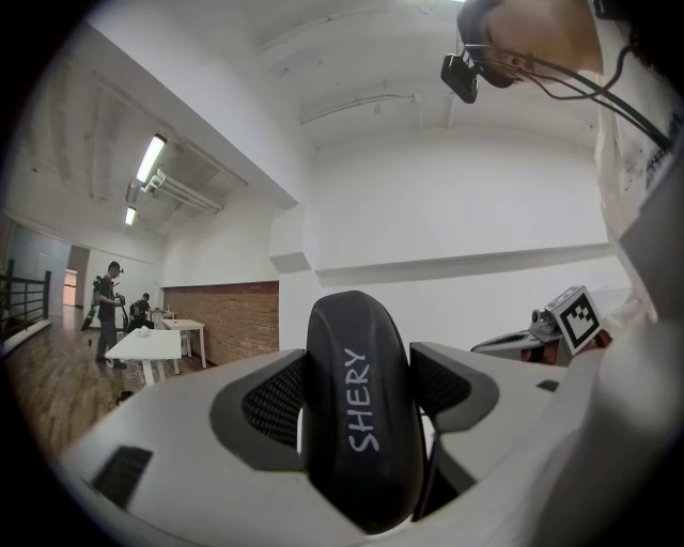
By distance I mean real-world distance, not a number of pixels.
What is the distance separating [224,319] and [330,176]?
2.386 metres

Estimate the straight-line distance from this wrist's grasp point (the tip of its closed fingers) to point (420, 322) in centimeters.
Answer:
137.0

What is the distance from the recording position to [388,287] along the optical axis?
1.404 meters

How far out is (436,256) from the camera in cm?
117.6

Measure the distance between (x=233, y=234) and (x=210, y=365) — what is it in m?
2.143

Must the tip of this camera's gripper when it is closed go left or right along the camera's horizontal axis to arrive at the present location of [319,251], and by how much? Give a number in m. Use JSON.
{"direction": "left", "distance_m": 0.276}

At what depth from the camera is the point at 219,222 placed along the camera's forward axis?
226.9 centimetres

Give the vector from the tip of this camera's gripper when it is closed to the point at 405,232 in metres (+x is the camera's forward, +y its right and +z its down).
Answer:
(1.167, 0.475, -0.378)

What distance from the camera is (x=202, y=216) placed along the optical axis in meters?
2.578

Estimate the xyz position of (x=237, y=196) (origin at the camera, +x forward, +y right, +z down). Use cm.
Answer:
(222.4, -181.7, -125.1)

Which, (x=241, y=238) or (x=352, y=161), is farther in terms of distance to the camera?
(x=241, y=238)

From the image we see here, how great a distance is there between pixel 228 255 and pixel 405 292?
2.370m

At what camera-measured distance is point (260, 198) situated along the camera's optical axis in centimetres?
200.7

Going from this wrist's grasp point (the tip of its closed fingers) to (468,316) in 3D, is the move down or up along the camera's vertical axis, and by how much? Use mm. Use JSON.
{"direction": "down", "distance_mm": 334}

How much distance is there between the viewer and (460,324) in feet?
3.833

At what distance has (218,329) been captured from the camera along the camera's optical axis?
1.973m

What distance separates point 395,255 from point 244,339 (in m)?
2.063

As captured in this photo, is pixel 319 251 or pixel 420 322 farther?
pixel 319 251

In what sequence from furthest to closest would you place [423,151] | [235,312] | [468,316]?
1. [235,312]
2. [423,151]
3. [468,316]

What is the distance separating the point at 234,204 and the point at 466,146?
10.687 feet

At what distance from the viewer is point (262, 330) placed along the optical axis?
5.646 feet

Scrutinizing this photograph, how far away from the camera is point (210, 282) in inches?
82.05

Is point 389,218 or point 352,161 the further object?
point 352,161

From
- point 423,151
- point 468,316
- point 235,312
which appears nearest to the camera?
point 468,316

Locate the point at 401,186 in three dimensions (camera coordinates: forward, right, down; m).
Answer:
(1.347, 0.496, -0.786)

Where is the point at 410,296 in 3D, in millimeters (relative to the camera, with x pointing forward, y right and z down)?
(1335, 550, 219)

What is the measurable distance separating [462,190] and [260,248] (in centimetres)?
223.7
